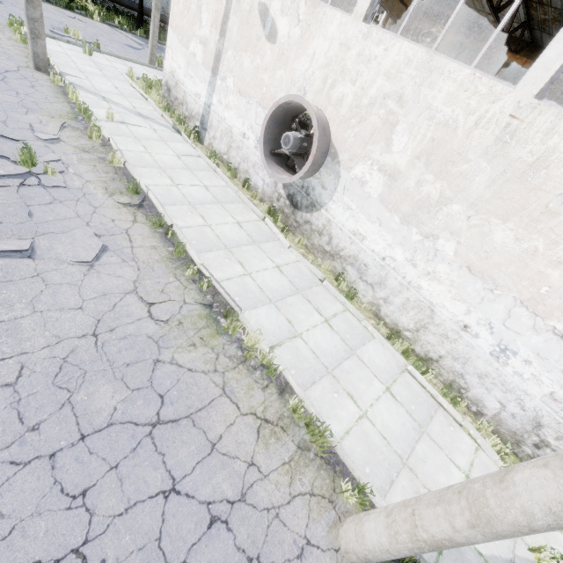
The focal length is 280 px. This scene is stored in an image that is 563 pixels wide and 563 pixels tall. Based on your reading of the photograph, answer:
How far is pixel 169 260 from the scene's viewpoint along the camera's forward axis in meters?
6.20

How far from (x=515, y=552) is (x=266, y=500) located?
175 inches

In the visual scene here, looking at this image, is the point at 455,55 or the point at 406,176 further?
the point at 455,55

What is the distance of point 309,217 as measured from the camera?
8734 millimetres

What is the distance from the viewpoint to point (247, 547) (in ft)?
11.2

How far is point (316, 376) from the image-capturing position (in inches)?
222

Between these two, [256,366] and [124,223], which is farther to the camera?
[124,223]

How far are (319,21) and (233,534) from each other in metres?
10.5

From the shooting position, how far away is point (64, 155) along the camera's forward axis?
7.53m

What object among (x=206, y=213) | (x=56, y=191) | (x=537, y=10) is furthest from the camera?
(x=537, y=10)

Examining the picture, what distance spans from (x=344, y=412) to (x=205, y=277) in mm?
4011

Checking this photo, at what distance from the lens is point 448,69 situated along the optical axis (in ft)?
18.2

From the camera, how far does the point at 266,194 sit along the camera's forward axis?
9797 mm

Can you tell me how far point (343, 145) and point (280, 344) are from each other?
213 inches

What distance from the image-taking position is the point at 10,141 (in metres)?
7.05

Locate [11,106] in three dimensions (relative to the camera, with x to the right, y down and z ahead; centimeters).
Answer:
(-783, -507, 817)

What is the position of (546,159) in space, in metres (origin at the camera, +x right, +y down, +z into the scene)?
(4.60, -2.12, 4.89)

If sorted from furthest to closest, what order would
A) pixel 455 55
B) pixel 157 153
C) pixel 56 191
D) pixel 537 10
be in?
pixel 455 55, pixel 537 10, pixel 157 153, pixel 56 191

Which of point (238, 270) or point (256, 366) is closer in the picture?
point (256, 366)

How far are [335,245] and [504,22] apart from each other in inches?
212

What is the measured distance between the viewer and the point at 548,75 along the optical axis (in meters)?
4.66

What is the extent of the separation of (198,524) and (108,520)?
996 mm

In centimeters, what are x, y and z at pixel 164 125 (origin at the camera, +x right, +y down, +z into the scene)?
(-482, -646, 1164)
